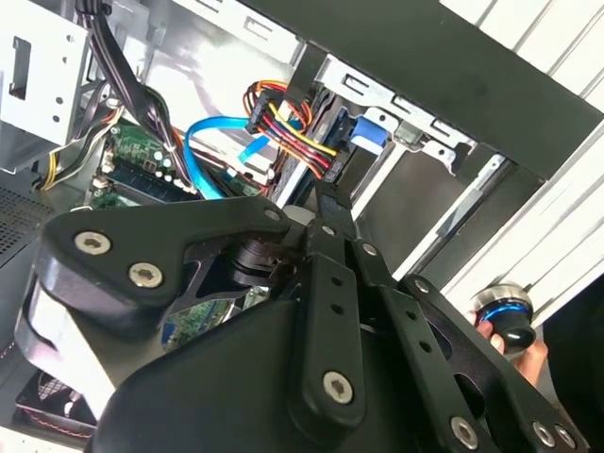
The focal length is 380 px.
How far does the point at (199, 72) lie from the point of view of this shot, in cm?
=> Around 32.5 cm
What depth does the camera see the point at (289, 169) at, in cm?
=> Around 23.5 cm
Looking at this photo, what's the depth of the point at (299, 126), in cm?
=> Around 24.8 cm
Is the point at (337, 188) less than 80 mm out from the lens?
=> No
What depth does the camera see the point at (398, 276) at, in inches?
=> Around 8.7 in
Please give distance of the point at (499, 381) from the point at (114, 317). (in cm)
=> Around 8.8 cm
